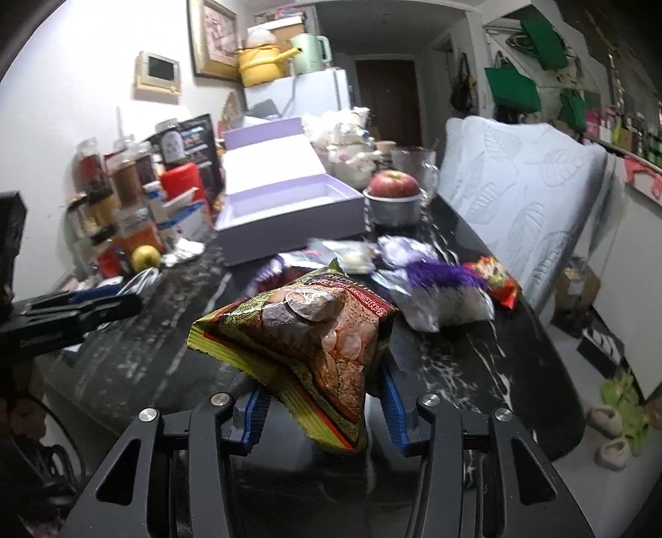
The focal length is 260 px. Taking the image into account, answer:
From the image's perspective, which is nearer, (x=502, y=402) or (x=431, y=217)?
(x=502, y=402)

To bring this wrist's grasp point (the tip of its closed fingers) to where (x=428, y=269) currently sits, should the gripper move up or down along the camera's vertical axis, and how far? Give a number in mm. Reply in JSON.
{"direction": "up", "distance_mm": 47}

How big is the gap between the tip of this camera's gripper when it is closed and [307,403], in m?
0.046

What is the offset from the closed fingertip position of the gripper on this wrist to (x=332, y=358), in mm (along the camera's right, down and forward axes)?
(1, -11, -45)

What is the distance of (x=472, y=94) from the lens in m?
1.453

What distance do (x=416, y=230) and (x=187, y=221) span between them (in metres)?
0.410

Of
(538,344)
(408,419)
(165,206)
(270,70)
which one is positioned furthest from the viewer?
(270,70)

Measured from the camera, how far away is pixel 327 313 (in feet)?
0.287

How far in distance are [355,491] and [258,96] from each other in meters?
1.418

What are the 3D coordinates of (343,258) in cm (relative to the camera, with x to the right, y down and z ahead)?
(2.0, -2.8, 29.2)

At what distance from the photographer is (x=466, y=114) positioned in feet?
5.497

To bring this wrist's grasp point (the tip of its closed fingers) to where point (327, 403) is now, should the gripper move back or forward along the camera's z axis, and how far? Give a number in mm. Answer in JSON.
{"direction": "back", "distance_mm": 47}

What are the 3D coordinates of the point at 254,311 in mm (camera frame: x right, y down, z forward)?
(-24, 10, 84)

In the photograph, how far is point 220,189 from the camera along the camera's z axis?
1.980 ft

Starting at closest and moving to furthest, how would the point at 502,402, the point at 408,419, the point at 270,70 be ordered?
the point at 408,419 < the point at 502,402 < the point at 270,70

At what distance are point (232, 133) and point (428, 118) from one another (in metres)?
3.610

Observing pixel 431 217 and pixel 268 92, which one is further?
pixel 268 92

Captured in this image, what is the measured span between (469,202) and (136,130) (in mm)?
909

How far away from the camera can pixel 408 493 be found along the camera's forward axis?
0.106 m

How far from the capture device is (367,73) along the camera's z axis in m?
2.836

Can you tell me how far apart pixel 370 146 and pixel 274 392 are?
58.7 cm

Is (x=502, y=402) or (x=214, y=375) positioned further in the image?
(x=214, y=375)

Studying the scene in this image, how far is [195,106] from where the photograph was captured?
0.741 m

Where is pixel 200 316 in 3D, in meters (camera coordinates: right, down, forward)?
(-0.146, 0.040, 0.270)

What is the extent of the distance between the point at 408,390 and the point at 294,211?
303 mm

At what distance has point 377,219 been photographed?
14.79 inches

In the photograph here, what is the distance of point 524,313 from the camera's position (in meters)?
0.202
